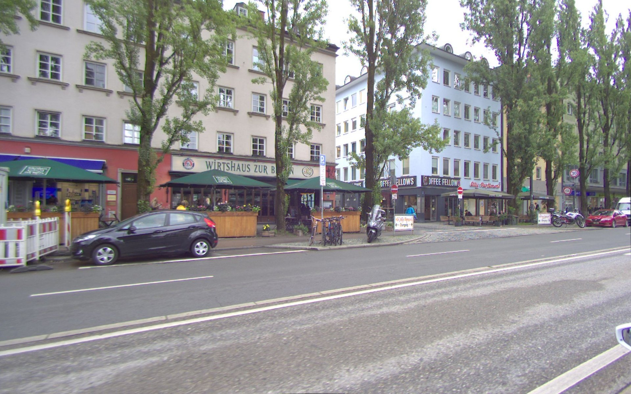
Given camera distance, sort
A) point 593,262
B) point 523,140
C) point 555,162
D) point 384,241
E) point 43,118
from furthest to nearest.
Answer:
1. point 555,162
2. point 523,140
3. point 43,118
4. point 384,241
5. point 593,262

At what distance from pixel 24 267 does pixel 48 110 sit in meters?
13.2

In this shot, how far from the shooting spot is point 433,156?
32412 millimetres

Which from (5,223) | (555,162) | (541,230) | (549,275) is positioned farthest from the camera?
(555,162)

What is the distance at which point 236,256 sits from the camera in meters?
9.82

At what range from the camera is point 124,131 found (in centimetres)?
1890

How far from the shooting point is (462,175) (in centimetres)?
3447

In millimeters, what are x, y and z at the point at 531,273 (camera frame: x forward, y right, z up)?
(6455, 4261, -1420)

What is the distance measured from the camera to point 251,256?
9681mm

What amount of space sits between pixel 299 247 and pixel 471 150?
98.6 ft

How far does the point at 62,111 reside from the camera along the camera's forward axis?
1728 cm

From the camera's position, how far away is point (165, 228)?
954 centimetres

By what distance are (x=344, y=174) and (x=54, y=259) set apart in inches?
1392

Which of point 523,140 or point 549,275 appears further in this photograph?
point 523,140

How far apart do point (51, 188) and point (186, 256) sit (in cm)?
1668

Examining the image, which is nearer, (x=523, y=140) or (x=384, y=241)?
(x=384, y=241)

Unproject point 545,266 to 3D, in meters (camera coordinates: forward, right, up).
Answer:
(7.21, 5.08, -1.44)

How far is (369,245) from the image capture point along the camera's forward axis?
12487 mm

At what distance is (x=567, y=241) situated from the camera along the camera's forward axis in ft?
43.9

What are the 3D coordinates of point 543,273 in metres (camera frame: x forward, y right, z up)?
(6.38, 4.44, -1.41)

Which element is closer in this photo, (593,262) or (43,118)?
(593,262)

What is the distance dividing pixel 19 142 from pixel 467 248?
21.4m

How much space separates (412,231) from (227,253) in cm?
1048
